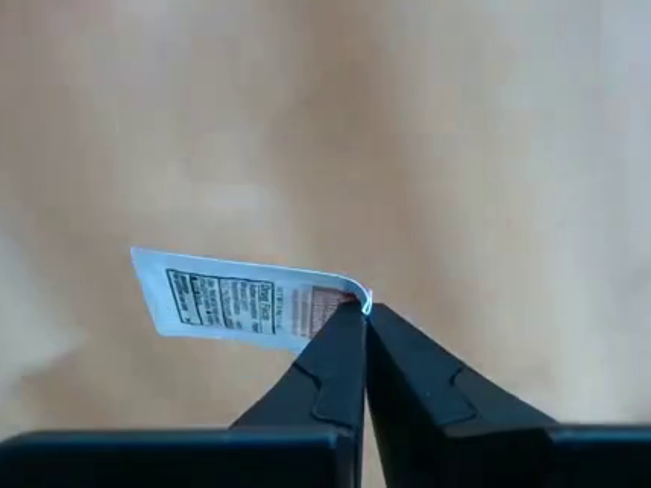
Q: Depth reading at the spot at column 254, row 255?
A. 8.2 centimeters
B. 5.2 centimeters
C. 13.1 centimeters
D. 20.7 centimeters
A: D
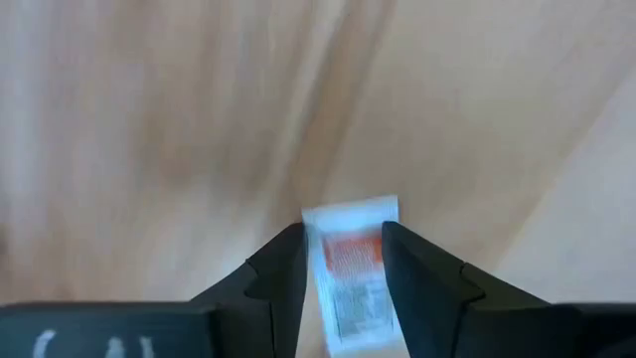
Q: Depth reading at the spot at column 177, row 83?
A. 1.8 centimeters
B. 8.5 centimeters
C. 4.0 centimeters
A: B
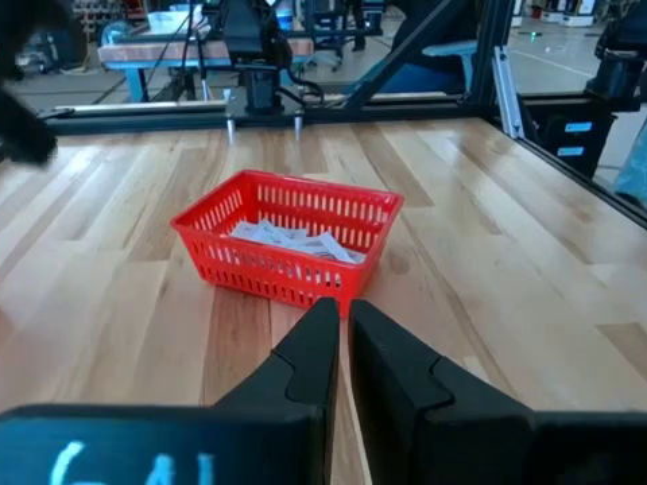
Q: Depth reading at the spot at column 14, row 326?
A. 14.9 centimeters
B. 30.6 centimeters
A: B
